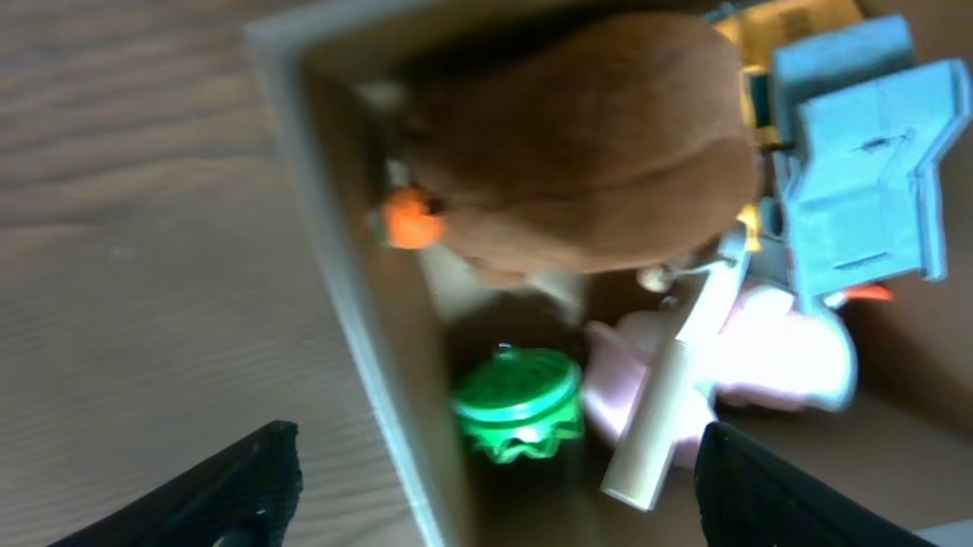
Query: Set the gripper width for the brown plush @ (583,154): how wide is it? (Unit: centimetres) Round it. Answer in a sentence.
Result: The width of the brown plush @ (583,154) is 9 cm.
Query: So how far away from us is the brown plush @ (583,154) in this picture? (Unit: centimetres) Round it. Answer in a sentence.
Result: Measured from the camera, the brown plush @ (583,154) is 13 cm away.
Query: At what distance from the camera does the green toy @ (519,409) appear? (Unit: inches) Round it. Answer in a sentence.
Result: In camera coordinates, the green toy @ (519,409) has a depth of 8 in.
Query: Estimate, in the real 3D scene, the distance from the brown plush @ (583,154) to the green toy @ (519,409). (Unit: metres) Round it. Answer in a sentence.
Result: distance from the brown plush @ (583,154) to the green toy @ (519,409) is roughly 0.11 m
